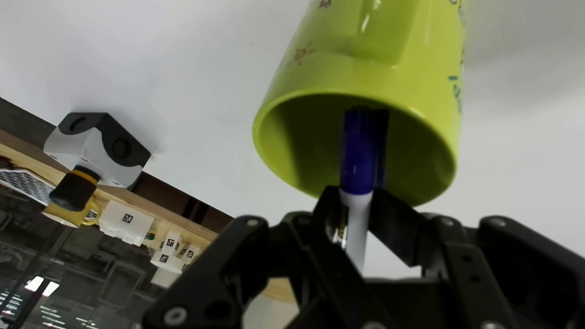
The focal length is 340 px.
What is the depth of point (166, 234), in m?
1.065
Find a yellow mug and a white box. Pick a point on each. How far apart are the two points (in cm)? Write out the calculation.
Yellow mug: at (374, 53), depth ≈ 11.6 cm
White box: at (124, 223), depth ≈ 90.3 cm
Difference across the image ≈ 52.1 cm
Depth difference = 90.3 − 11.6 = 78.7 cm
Total distance = √(difference across the image² + depth difference²) = √(52.1² + 78.7²) = 94.4 cm
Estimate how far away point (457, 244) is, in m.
0.101
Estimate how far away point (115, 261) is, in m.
4.858
